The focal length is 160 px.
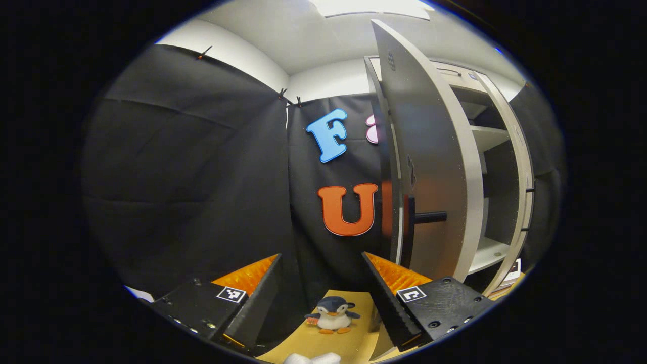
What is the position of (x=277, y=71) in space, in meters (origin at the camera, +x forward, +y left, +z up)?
(1.390, 0.527, 1.483)

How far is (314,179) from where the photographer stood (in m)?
1.020

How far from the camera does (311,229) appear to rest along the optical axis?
977 mm

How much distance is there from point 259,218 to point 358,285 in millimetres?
797

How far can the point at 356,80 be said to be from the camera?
1.301 meters

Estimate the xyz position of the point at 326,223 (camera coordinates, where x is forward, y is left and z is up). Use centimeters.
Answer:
(96.0, -2.6, -27.2)

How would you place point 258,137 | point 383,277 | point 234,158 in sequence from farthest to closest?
point 258,137
point 234,158
point 383,277

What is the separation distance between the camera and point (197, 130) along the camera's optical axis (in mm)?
475

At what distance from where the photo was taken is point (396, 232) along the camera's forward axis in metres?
0.309

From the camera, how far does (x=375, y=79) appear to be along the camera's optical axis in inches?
13.72

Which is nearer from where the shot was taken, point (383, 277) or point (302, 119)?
point (383, 277)

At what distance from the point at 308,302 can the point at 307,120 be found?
1.564 metres

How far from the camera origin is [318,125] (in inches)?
40.83

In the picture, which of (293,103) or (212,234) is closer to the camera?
(212,234)

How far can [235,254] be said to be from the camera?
2.020ft

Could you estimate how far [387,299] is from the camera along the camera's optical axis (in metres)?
0.069

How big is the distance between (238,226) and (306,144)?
2.355 ft

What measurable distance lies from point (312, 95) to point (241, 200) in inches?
53.65

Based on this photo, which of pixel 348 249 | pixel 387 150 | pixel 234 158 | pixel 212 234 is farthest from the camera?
pixel 348 249

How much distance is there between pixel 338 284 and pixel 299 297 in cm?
31.0

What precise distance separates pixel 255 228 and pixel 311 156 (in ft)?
2.004

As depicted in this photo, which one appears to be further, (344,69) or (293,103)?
(344,69)

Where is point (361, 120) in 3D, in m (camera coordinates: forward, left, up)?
(0.946, -0.248, 0.467)
